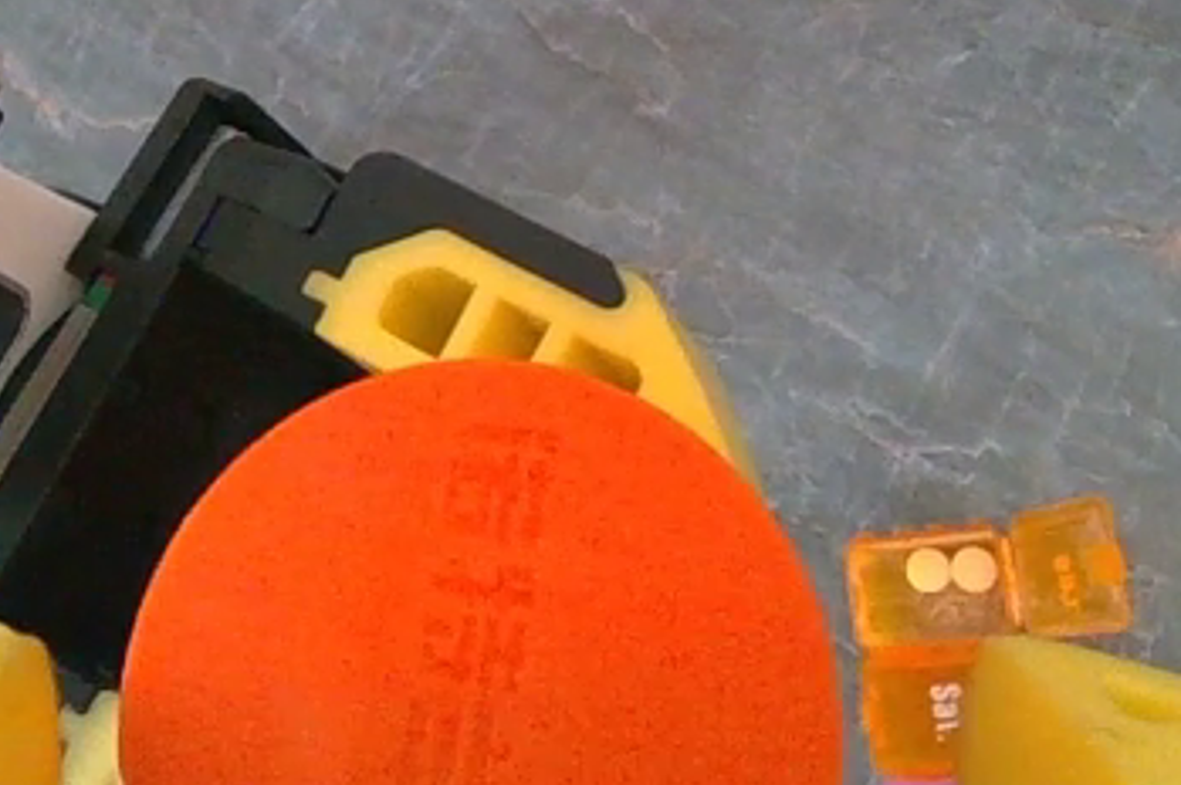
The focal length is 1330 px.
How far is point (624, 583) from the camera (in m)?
0.089
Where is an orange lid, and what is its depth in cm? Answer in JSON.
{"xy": [485, 722], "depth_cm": 8.6}
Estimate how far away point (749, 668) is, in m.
0.088
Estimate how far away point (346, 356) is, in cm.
18.1
